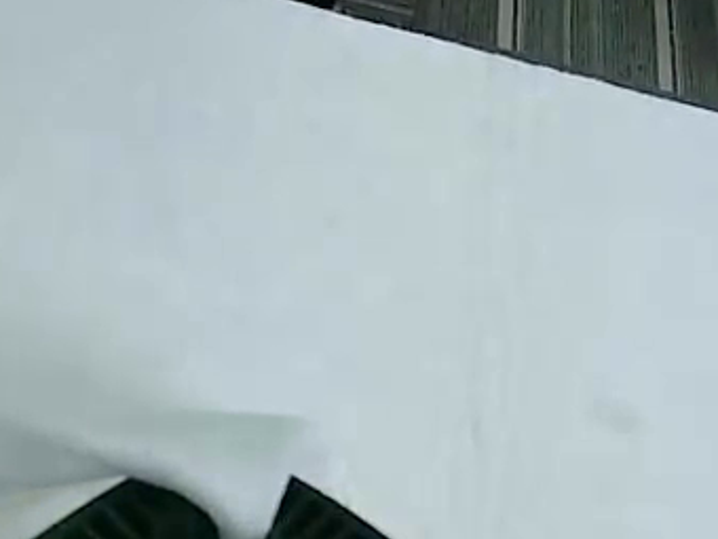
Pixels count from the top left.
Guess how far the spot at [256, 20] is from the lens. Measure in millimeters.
306 millimeters.

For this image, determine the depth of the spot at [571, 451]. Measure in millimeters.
259 millimeters.

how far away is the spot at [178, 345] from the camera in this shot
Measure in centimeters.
24.8 centimeters.

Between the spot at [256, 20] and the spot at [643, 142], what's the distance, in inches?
5.1 inches.

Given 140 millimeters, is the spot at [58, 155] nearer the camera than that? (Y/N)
N.

